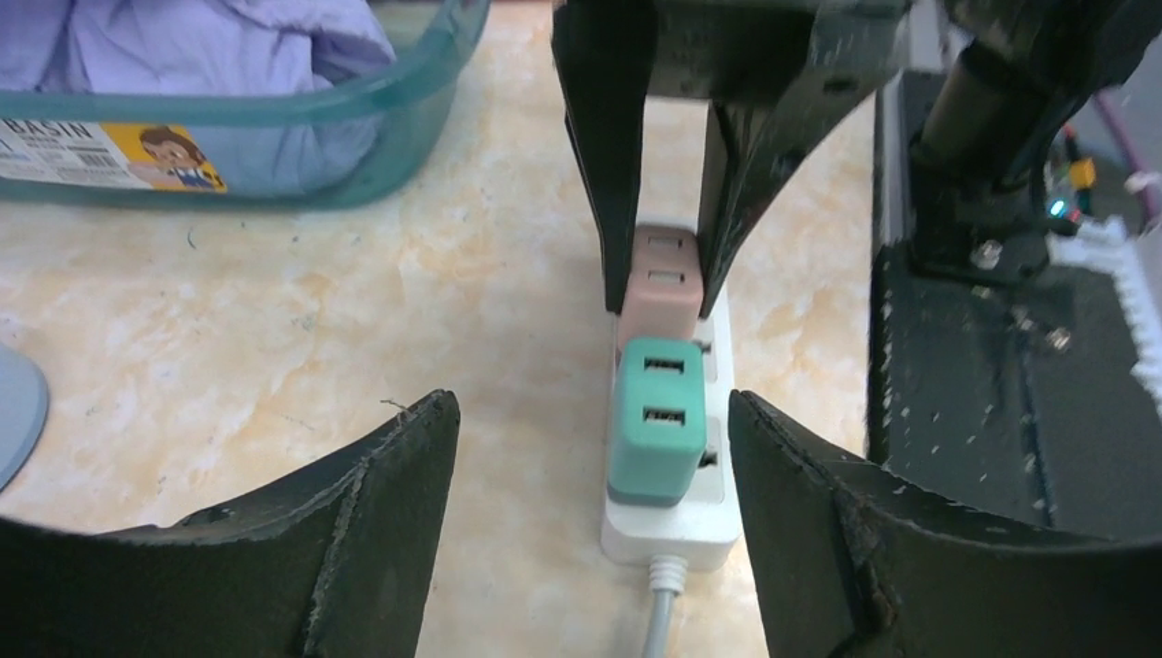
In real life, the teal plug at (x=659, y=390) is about 54 mm long.
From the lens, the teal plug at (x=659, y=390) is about 178 mm away.
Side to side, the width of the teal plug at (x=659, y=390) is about 28 mm.
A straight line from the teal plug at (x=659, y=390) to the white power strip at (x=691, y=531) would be 56 mm long.
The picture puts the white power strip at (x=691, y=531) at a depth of 200 mm.
